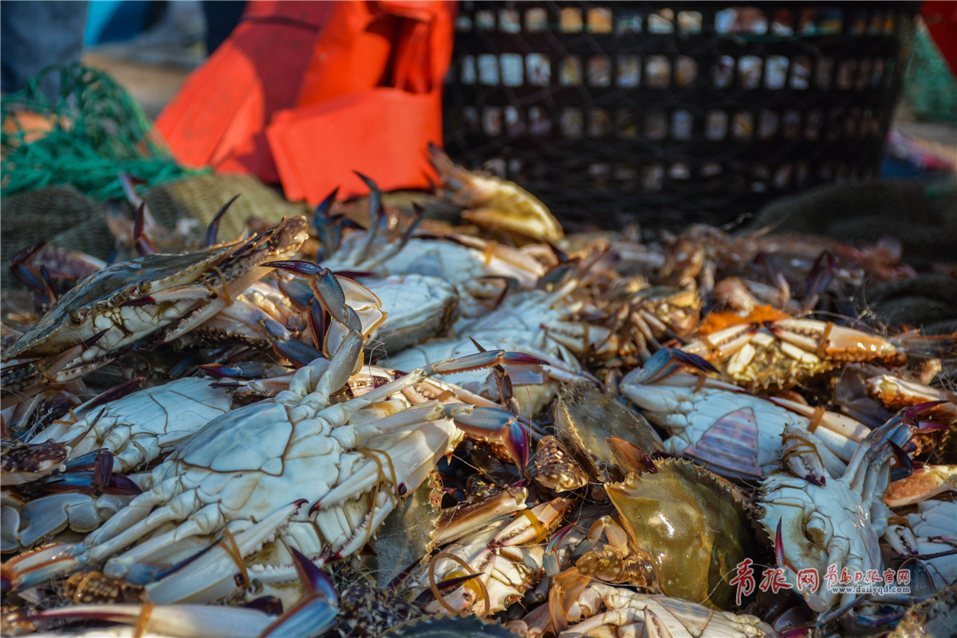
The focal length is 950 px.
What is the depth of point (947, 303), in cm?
67.8
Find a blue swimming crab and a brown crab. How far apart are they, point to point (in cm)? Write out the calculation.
Blue swimming crab: at (284, 471), depth ≈ 42.5 cm
Brown crab: at (670, 533), depth ≈ 46.1 cm
Gap across the image ≈ 18.3 cm
Depth gap = 46.1 - 42.5 = 3.6 cm
Straight-line distance = √(gap across the image² + depth gap²) = √(18.3² + 3.6²) = 18.7 cm
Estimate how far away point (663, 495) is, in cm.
46.8
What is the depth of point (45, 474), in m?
0.43
